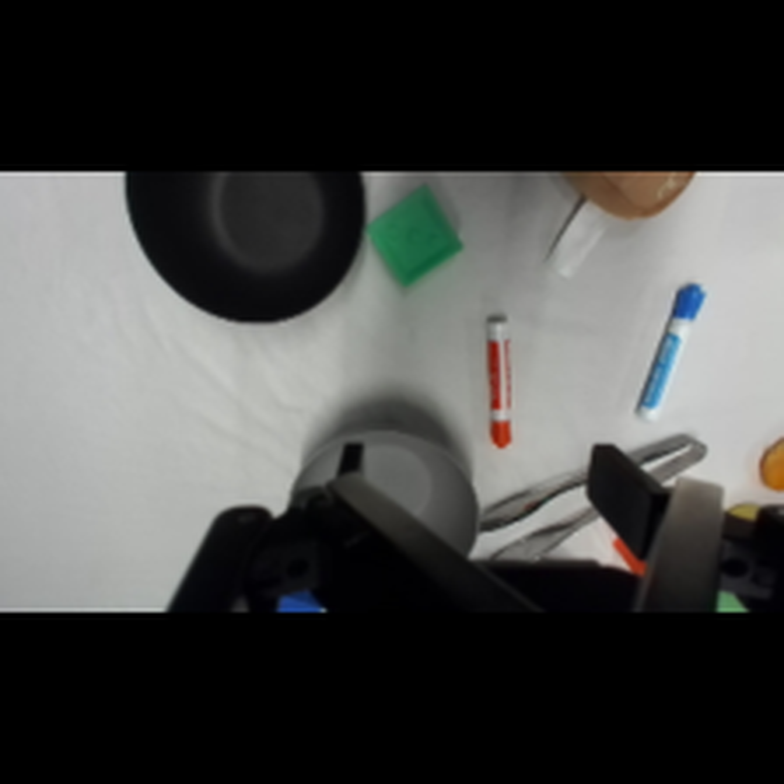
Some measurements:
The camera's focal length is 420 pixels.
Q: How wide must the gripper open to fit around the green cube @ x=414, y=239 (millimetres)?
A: roughly 55 mm
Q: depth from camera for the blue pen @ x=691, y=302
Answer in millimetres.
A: roughly 375 mm
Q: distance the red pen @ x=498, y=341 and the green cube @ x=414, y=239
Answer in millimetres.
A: roughly 123 mm
